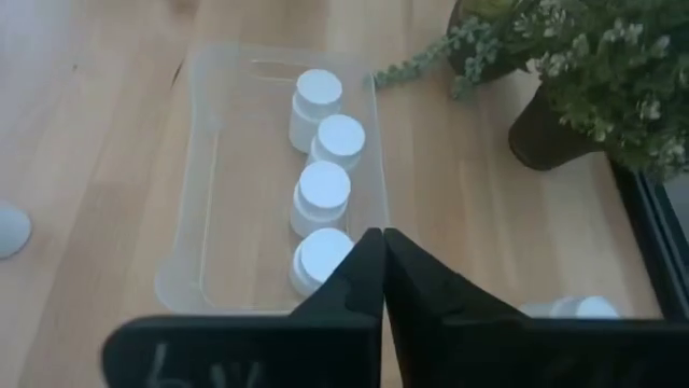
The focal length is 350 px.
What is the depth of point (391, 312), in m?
0.089
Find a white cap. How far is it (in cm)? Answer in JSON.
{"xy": [319, 85], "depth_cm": 26.5}
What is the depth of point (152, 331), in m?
0.034
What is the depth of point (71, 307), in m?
0.238
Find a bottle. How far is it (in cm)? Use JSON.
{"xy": [338, 140], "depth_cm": 24.7}
